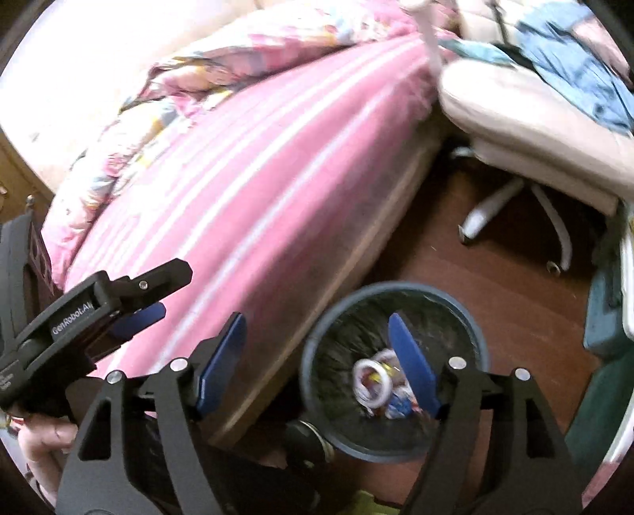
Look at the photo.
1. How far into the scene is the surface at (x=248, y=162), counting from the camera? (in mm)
I'd estimate 332 millimeters.
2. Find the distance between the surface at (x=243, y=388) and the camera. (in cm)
About 36.7 centimeters from the camera.
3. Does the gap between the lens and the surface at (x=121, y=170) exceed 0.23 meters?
yes
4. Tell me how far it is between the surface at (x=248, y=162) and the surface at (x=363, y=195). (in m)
0.205 meters or so.
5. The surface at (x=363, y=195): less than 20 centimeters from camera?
no
